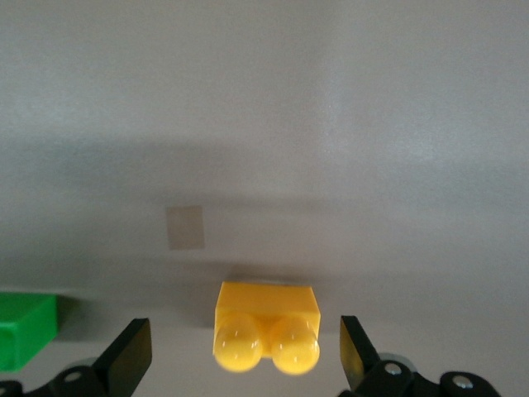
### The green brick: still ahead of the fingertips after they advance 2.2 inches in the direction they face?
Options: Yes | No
No

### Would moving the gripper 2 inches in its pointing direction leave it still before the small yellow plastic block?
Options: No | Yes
No

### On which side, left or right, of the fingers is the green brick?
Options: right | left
left

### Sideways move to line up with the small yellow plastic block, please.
Right: 0.3 inches.

